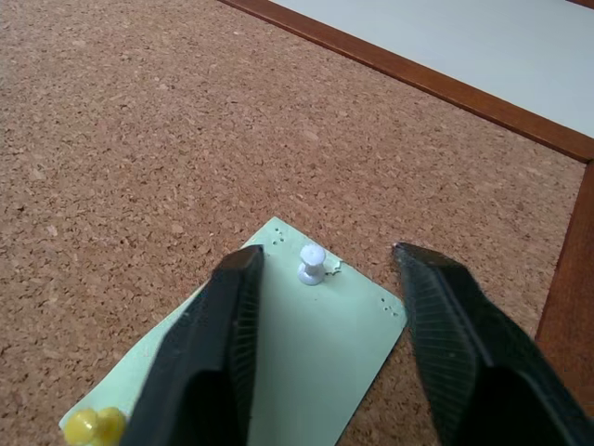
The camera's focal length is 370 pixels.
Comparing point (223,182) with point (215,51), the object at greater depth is point (215,51).
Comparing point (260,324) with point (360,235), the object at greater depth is point (360,235).
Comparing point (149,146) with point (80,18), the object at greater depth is point (80,18).
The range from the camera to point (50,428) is 8 cm.
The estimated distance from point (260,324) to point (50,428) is 5 cm.
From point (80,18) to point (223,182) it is 13 cm.
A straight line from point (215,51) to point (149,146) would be 7 cm long.
